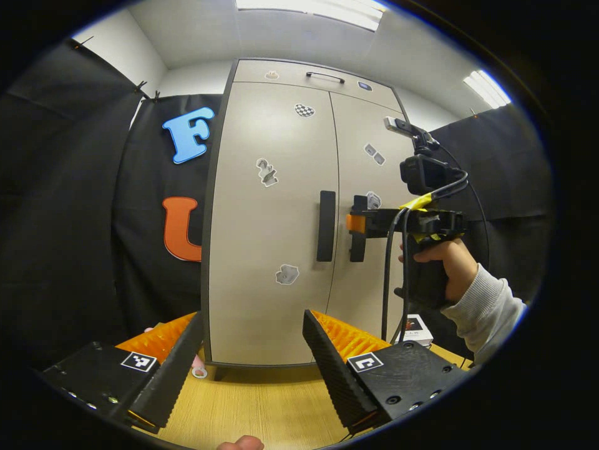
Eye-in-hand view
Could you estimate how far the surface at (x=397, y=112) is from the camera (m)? Depth: 0.444 m.
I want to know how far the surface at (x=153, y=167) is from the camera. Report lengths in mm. 620 mm, roughly.
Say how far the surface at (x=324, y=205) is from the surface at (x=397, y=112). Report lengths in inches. Roughly 17.1 in.
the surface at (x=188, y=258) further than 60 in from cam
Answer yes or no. no
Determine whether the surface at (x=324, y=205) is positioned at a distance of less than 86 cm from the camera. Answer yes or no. yes
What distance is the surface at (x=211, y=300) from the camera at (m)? Looks like 0.329 m.
